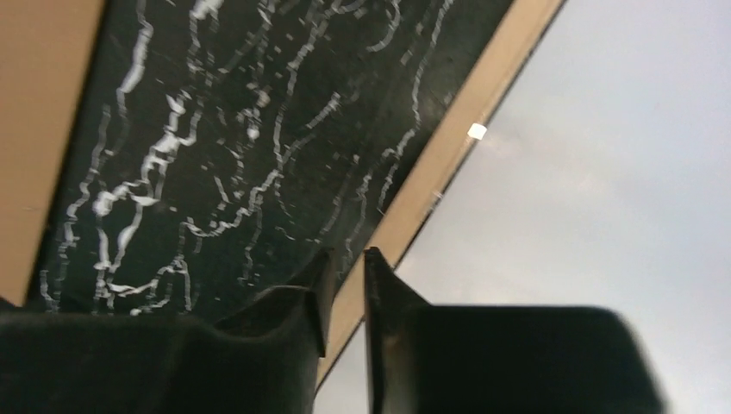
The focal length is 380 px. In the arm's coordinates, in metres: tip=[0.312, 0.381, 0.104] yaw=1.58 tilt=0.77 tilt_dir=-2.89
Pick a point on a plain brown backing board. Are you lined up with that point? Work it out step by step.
Plain brown backing board: pixel (46, 26)
Where the gripper would land, going straight down: (383, 221)
Gap right in the image ~ -0.228 m
Gap up in the image ~ 0.129 m
Image right, in the arm's axes = (cos(yaw), sin(yaw)) = (cos(1.58), sin(1.58)) = (-0.009, 1.000)
Image up, in the arm's axes = (-sin(yaw), cos(yaw)) = (-1.000, -0.009)
Move = gap right * image right + gap up * image up = -0.228 * (-0.009, 1.000) + 0.129 * (-1.000, -0.009) = (-0.127, -0.229) m
Goal = tip + move = (0.312, 0.381) + (-0.127, -0.229) = (0.185, 0.152) m
Length of the move = sqrt((-0.127)**2 + (-0.229)**2) = 0.262 m
Lined up (within 0.02 m)? 0.262 >= 0.02, so no
